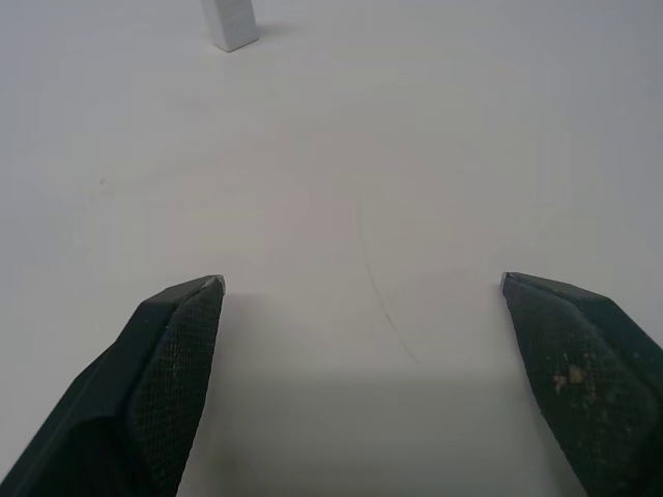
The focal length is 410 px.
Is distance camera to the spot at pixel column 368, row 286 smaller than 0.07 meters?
No.
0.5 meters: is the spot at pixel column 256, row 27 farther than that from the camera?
No.
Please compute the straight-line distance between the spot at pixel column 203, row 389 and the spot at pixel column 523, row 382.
Measured point to point, the spot at pixel column 203, row 389 and the spot at pixel column 523, row 382 are 0.070 meters apart.
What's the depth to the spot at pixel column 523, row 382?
The distance between the camera and the spot at pixel column 523, row 382 comes out to 0.092 meters.
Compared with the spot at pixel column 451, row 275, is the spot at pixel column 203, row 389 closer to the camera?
Yes.
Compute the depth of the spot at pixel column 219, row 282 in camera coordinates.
The spot at pixel column 219, row 282 has a depth from the camera of 0.093 meters.
